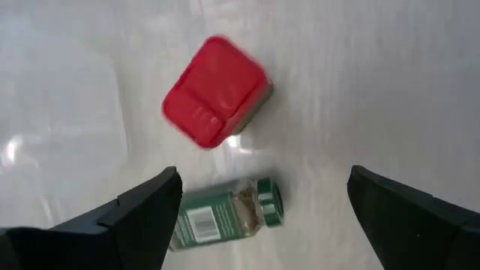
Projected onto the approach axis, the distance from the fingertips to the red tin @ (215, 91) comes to 5.7 cm.
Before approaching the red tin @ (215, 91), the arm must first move 2.7 cm left and 3.0 cm up.
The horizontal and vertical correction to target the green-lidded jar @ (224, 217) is 2.5 cm left and 7.4 cm down.
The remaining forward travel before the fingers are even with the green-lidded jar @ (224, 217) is 6.7 cm.
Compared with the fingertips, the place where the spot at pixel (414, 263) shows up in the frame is lower.
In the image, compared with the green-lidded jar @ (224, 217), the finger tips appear higher.
